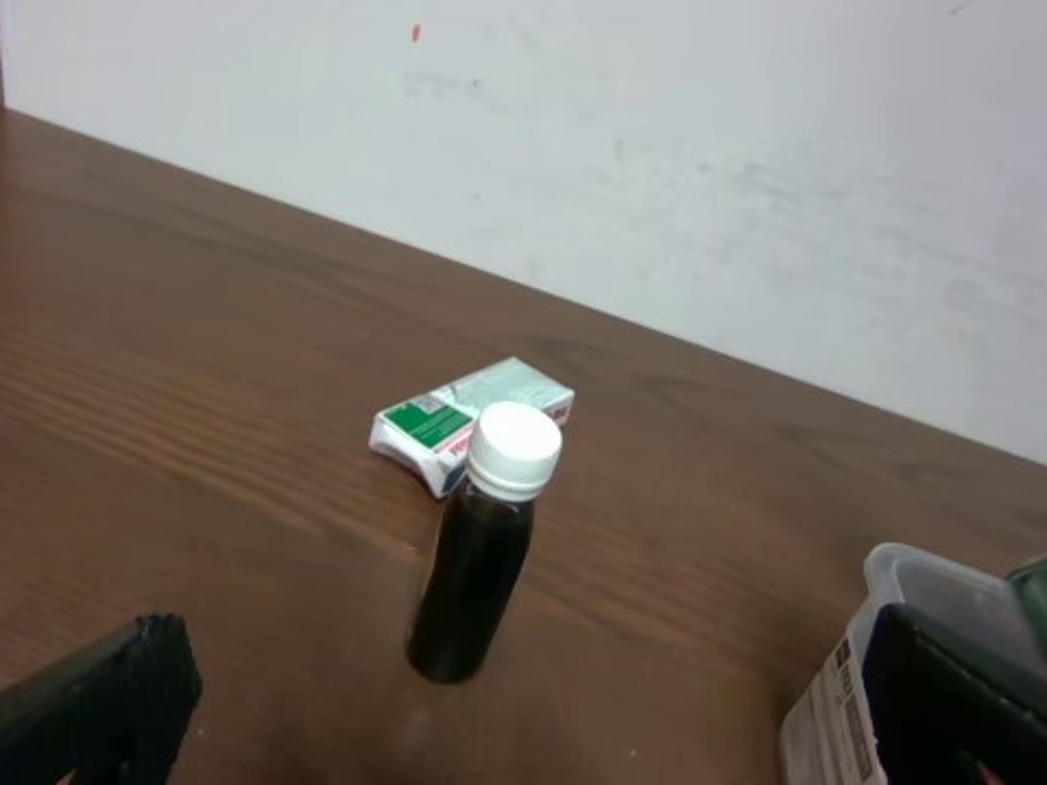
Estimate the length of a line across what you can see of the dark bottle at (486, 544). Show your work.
Real span ≈ 3.1 cm
Edges: (440, 529), (525, 557)
Span in pixels = √((525 - 440)² + (557 - 529)²) = 89 px
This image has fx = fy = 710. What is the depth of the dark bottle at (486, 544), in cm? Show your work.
Distance from the camera = focal length · real span / span in pixels = 710 · 3.1 / 89 = 24.7 cm
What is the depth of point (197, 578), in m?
0.285
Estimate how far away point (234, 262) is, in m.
0.515
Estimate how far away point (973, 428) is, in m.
0.608
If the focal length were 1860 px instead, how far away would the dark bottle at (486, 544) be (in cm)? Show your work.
Distance from the camera = focal length · real span / span in pixels = 1860 · 3.1 / 89 = 64.8 cm
